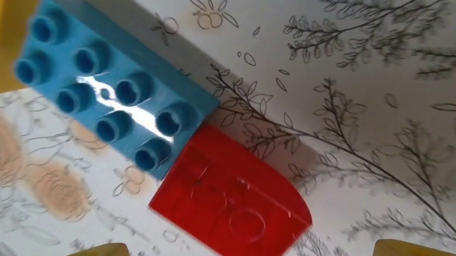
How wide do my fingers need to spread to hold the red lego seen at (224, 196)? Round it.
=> About 5 centimetres
